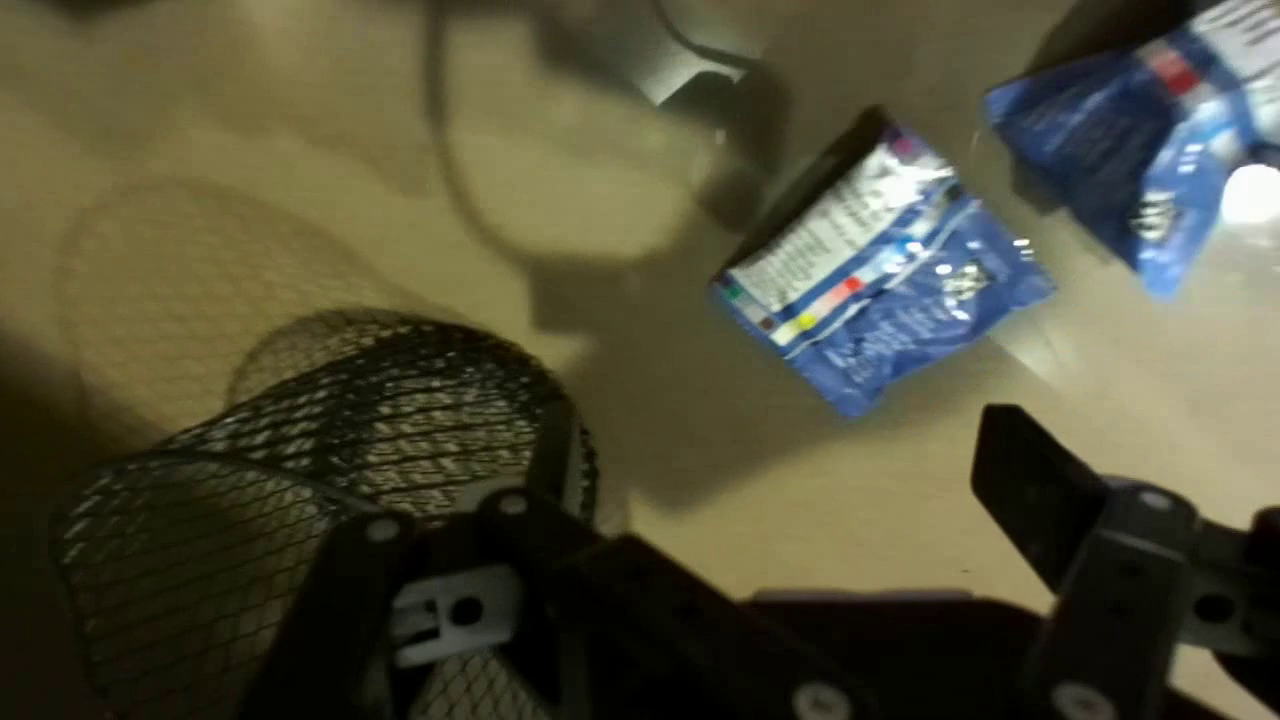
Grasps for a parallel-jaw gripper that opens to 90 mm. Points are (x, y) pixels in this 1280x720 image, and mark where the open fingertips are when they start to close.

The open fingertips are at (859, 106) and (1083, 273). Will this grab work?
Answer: No

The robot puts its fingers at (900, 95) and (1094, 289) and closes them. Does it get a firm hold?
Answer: No

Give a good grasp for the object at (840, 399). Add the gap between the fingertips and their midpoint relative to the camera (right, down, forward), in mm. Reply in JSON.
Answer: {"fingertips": [[769, 187], [961, 368]], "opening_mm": 89, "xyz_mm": [72, -26, 234]}

